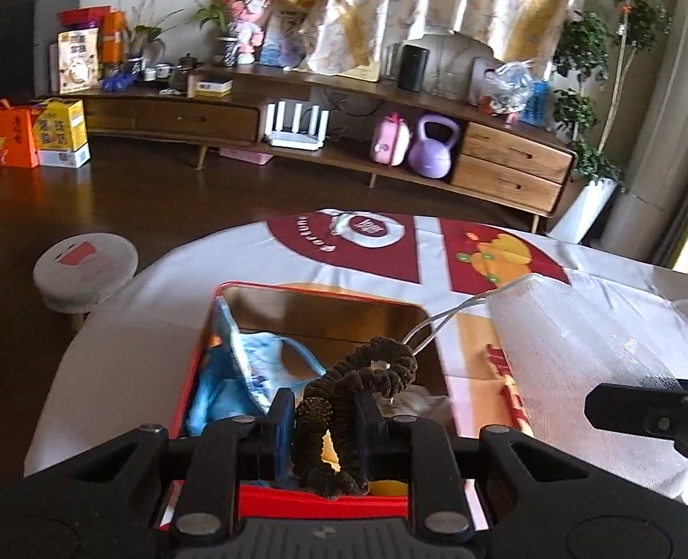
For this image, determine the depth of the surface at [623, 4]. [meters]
1.263 meters

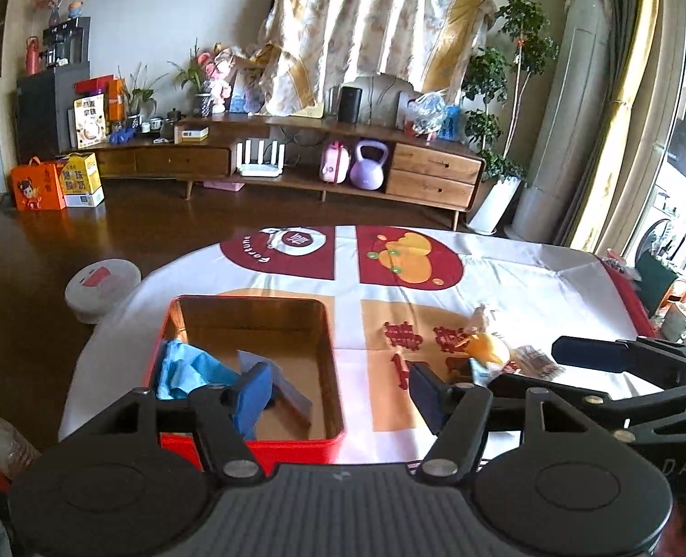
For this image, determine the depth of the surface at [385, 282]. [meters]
0.557 meters

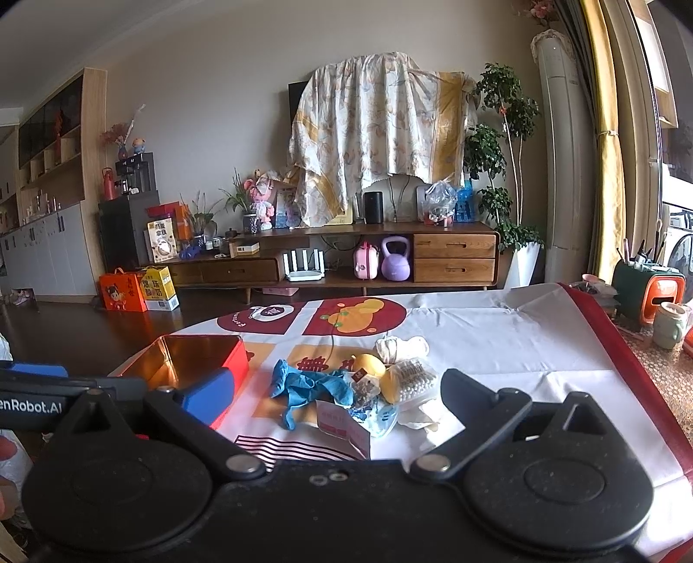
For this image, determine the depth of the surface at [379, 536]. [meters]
0.039 meters

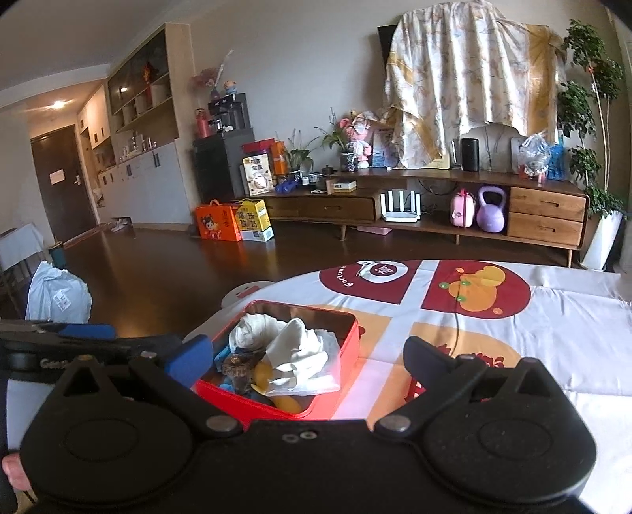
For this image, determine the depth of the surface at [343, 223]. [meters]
1.998 meters

